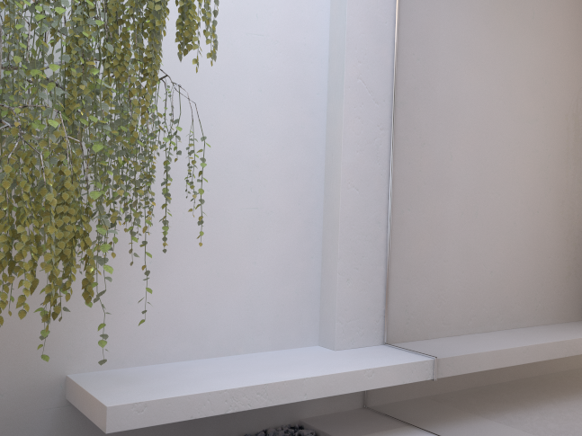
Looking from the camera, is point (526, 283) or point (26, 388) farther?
point (26, 388)

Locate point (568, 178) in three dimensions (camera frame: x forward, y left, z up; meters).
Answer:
(2.96, -1.09, 0.17)

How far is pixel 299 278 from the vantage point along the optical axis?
168 inches

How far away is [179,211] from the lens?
4017 mm

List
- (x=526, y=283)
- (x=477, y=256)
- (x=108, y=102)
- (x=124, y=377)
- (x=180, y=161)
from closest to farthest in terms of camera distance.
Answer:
(x=108, y=102)
(x=526, y=283)
(x=477, y=256)
(x=124, y=377)
(x=180, y=161)

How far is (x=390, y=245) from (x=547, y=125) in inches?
53.7

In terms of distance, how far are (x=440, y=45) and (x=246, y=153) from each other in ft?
3.62

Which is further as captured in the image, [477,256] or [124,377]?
[124,377]

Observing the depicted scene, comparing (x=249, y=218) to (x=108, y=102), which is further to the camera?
(x=249, y=218)

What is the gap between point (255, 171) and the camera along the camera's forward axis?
4.15 metres

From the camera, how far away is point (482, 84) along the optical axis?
3.51 meters

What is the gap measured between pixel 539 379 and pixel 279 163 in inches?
72.0

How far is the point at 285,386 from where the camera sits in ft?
11.5

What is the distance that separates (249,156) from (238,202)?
9.3 inches

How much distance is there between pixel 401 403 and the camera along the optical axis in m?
4.09

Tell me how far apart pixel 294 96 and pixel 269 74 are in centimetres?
17

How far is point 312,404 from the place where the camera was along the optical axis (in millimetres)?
4318

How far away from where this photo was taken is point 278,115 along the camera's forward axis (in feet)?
13.8

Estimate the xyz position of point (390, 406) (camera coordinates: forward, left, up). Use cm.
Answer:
(419, -53, -103)

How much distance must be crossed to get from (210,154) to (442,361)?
5.03ft

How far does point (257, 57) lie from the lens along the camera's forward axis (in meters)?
4.14

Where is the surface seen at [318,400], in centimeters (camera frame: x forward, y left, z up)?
(433, -17, -100)

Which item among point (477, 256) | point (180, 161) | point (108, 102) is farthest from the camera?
point (180, 161)
